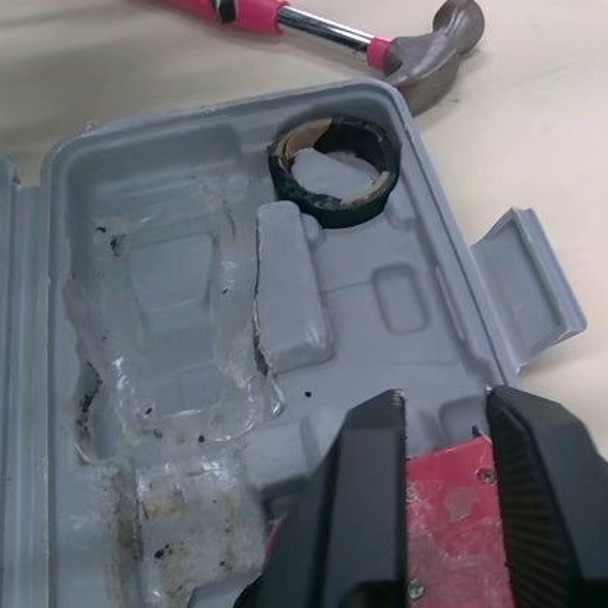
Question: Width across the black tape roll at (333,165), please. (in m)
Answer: 0.042 m

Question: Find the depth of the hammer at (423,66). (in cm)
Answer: 21.6 cm

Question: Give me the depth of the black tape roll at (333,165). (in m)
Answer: 0.199 m

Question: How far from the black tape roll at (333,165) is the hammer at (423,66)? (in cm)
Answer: 5.7 cm

